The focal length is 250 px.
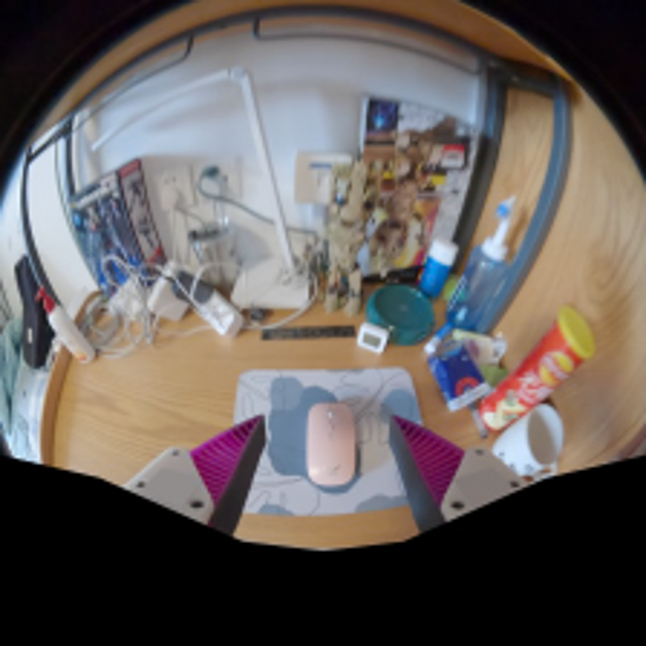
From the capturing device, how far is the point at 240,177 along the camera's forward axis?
14.74 inches

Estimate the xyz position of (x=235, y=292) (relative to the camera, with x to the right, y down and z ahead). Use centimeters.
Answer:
(-16.0, -5.3, 43.5)

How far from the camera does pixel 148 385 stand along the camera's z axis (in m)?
0.33

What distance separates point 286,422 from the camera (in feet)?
1.02

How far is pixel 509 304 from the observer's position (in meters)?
0.34

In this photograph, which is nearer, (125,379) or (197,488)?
(197,488)

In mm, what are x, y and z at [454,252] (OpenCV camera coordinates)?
(218, -117, 370)

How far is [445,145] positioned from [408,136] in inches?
2.46

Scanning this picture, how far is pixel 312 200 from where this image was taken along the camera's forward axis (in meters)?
0.37

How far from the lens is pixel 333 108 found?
28.9 centimetres

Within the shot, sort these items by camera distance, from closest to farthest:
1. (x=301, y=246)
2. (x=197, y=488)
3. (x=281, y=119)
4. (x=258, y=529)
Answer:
(x=197, y=488), (x=258, y=529), (x=281, y=119), (x=301, y=246)

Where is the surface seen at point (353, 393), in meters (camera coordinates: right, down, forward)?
(0.042, 0.100, 0.343)

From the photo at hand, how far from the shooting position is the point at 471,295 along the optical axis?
36.1 centimetres

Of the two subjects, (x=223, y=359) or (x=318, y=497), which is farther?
(x=223, y=359)

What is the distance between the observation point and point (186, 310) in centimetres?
43.3

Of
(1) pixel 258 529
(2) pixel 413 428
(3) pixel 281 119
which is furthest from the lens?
(3) pixel 281 119

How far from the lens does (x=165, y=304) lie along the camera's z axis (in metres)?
0.38

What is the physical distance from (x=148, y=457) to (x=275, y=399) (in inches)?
8.67

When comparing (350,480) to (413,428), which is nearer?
(413,428)

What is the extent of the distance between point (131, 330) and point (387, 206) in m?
0.53

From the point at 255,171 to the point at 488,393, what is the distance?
0.53 meters

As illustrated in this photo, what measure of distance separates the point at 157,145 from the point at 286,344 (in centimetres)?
44.9

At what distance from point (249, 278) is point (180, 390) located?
0.803 feet
